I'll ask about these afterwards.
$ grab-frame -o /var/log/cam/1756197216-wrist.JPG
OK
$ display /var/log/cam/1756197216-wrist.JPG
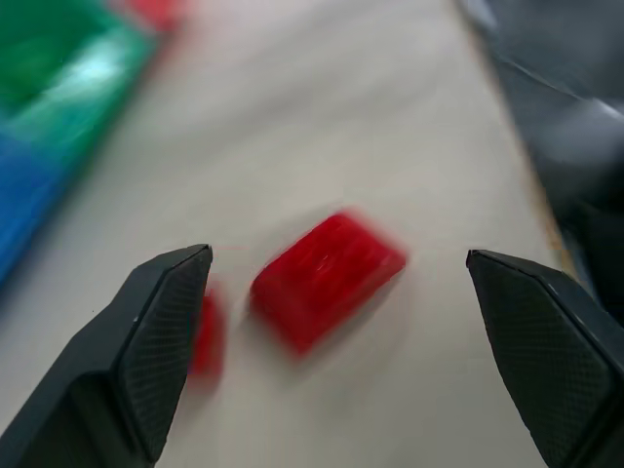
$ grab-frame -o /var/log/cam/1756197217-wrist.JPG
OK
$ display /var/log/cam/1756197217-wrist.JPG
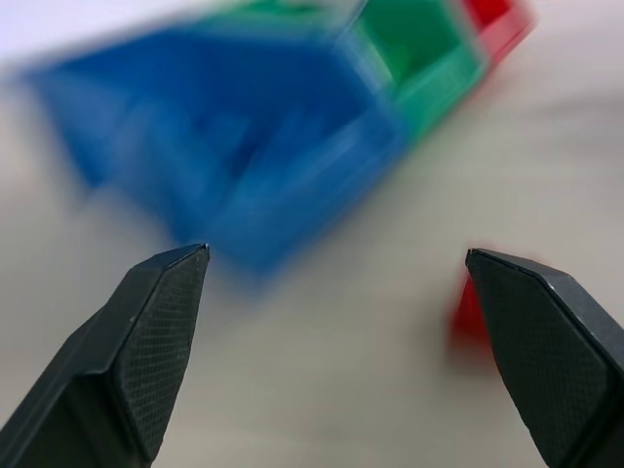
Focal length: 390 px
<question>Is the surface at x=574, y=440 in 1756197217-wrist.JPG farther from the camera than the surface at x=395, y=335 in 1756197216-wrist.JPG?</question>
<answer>No</answer>
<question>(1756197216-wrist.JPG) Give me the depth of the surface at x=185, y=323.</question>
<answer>8.0 cm</answer>
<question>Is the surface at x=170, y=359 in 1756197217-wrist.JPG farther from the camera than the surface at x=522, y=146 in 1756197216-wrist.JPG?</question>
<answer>No</answer>
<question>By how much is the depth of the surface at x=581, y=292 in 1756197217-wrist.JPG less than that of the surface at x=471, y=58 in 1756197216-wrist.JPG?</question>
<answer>18.2 cm</answer>
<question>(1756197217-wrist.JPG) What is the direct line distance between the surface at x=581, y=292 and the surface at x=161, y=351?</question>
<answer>7.8 cm</answer>
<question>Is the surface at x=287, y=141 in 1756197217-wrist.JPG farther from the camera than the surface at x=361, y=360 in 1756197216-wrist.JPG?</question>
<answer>Yes</answer>
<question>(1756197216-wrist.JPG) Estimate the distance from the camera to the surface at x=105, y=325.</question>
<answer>6.2 cm</answer>
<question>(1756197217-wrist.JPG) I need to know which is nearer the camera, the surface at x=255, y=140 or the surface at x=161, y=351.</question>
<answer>The surface at x=161, y=351</answer>
